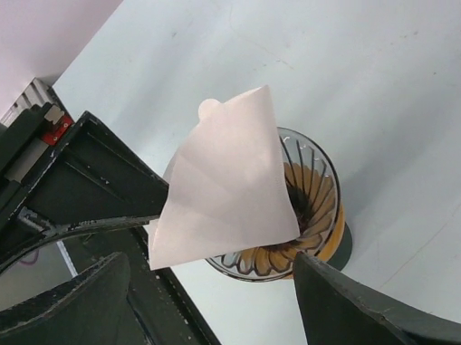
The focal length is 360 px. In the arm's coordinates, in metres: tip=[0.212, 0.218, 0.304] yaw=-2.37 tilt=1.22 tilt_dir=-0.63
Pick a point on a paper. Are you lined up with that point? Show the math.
Paper: at (228, 204)
Where the gripper would land if it went straight down: (273, 281)
Gap right in the picture ≈ -0.020 m
Gap up in the picture ≈ 0.049 m
Picture right, in the arm's axes = (cos(yaw), sin(yaw)) = (cos(-2.37), sin(-2.37)) = (-0.717, -0.697)
Picture up, in the arm's axes = (-sin(yaw), cos(yaw)) = (0.697, -0.717)
Move = gap right × picture right + gap up × picture up = -0.020 × (-0.717, -0.697) + 0.049 × (0.697, -0.717) = (0.048, -0.021) m
New position = tip + move = (0.212, 0.218) + (0.048, -0.021) = (0.260, 0.197) m
Length of the move = √(0.048² + (-0.021)²) = 0.052 m
Lined up (within 0.02 m)? 0.052 ≥ 0.02, so no
